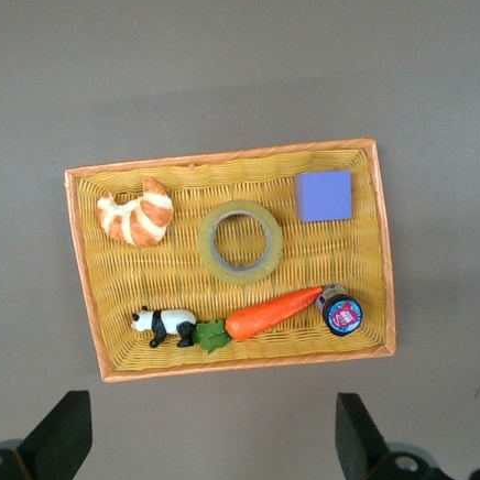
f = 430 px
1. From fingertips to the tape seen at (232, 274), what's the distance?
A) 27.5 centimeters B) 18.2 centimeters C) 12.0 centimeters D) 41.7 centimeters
D
